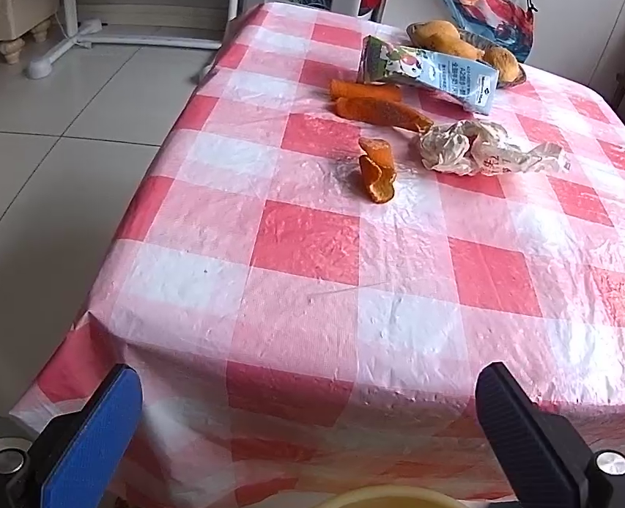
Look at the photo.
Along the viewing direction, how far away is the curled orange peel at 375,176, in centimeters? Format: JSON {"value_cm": 27.4}
